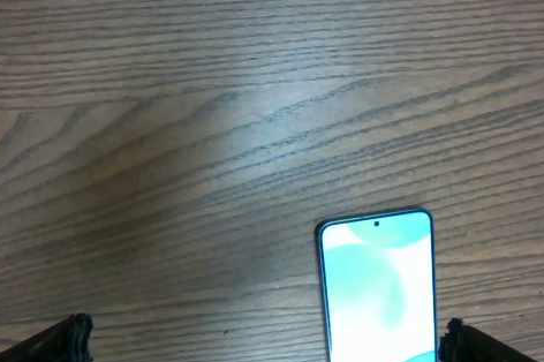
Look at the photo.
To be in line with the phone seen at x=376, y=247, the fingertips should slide 6.8 centimetres to the right.
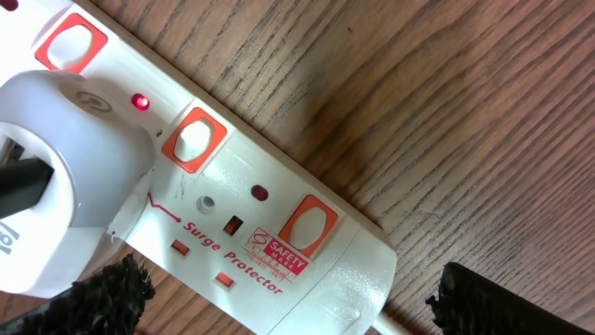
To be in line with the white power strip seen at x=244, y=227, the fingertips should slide 1.9 centimetres to the left.
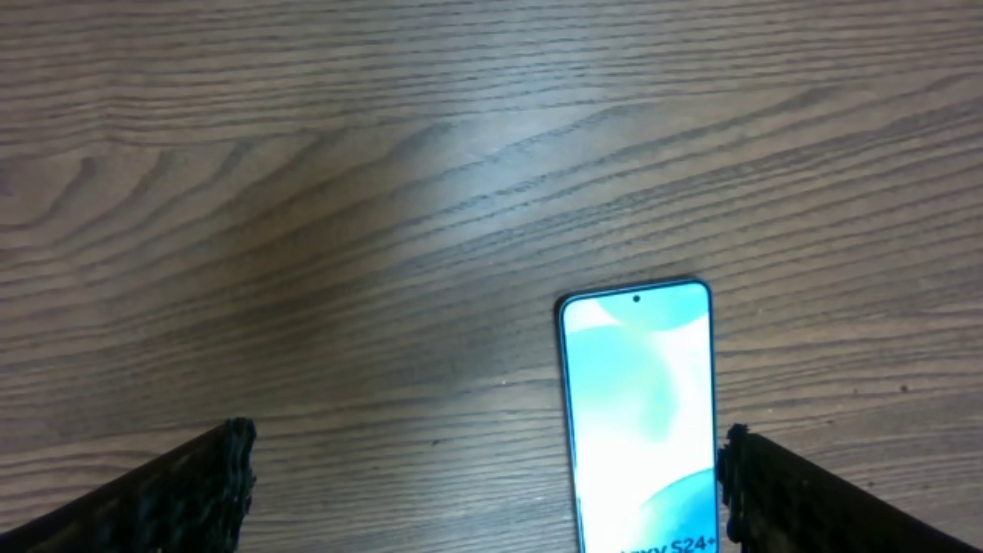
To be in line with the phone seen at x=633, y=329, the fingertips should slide 6.7 centimetres to the right.
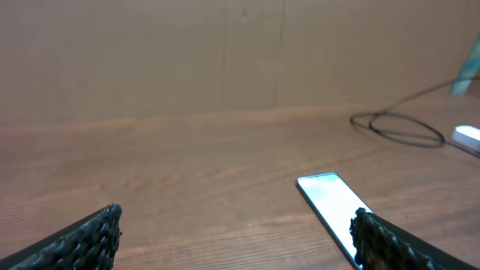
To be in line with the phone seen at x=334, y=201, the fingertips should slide 13.5 centimetres to the right.
